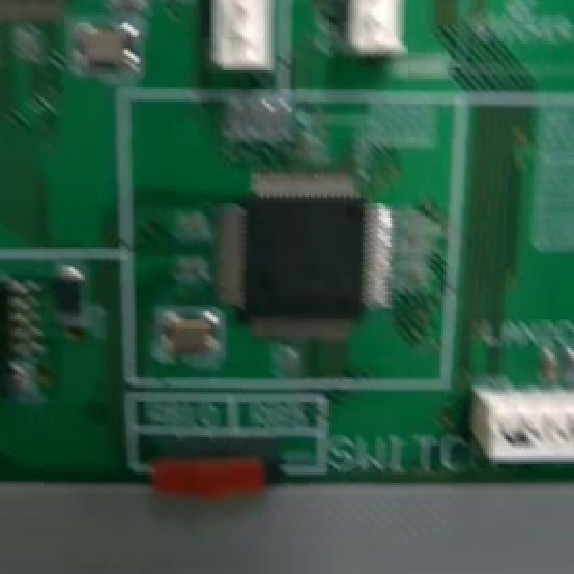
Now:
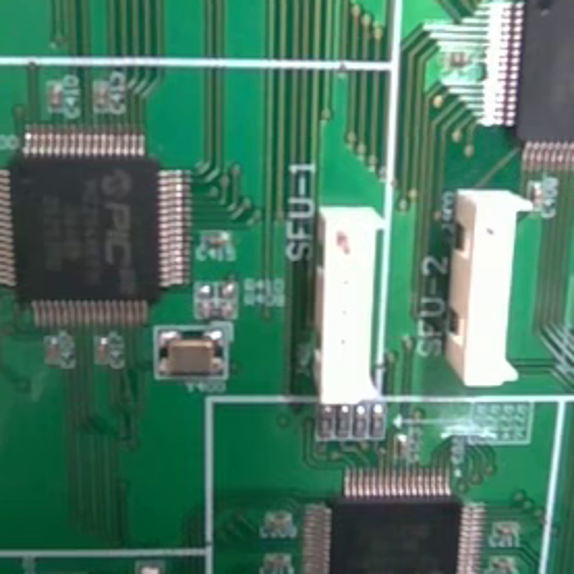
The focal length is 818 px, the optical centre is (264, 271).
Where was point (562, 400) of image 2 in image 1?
[463, 102]
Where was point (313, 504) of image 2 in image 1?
[225, 204]
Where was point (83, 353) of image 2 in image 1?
[6, 47]
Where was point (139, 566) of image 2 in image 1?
[61, 267]
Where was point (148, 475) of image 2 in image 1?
[68, 173]
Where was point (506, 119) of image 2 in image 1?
out of view
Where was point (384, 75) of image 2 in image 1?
out of view
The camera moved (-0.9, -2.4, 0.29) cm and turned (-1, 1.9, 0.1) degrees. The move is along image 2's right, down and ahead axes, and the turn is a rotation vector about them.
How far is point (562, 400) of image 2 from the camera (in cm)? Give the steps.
In image 1: (463, 102)
Lens distortion: small
With the camera's turn undone = (463, 102) rotated by (1, -1.9, -0.1) degrees = (435, 88)
Disparity in y = 88 - 400 = -312 px
Pixels from centre = 88 - 271 = -183 px
Depth = (focal length × move down - pixels from centre × move ahead) / disparity = (818 × (-2.4) - (-183) × 0.29) / (-312) = (-1963.2 - (-53.07)) / (-312) = -1910.13 / (-312) = 6.1 cm
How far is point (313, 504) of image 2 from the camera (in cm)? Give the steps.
In image 1: (225, 204)
Lens distortion: small
With the camera's turn undone = (225, 204) rotated by (1, -1.9, -0.1) degrees = (198, 190)
Disparity in y = 190 - 504 = -314 px
Pixels from centre = 190 - 271 = -81 px
Depth = (focal length × move down - pixels from centre × move ahead) / disparity = (818 × (-2.4) - (-81) × 0.29) / (-314) = (-1963.2 - (-23.49)) / (-314) = -1939.71 / (-314) = 6.2 cm
